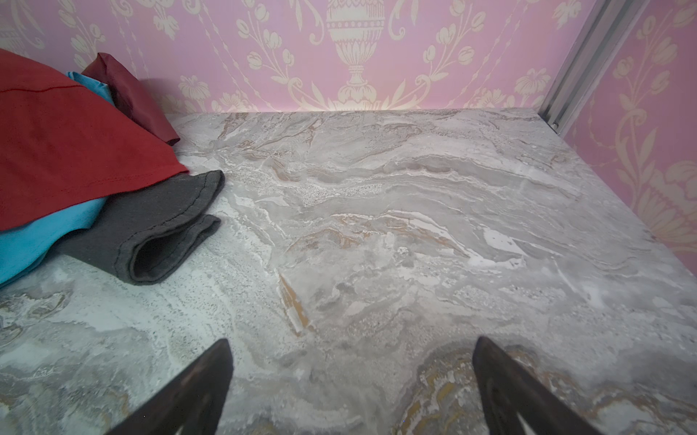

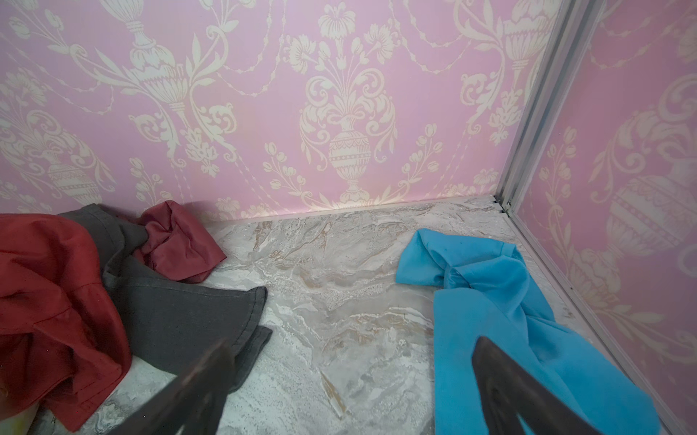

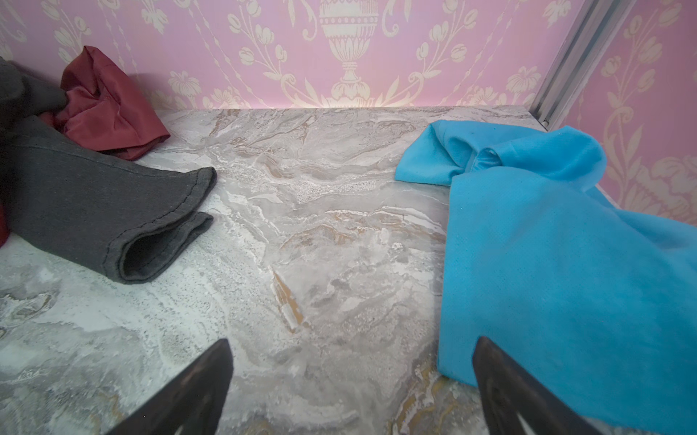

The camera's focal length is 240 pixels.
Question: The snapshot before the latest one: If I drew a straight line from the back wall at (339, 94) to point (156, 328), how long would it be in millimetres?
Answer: about 423 mm

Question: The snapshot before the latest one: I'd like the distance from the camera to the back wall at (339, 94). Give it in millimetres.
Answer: about 401 mm

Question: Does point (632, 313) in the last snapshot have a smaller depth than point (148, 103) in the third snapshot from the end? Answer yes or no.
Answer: yes

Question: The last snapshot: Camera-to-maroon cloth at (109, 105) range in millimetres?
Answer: about 325 mm

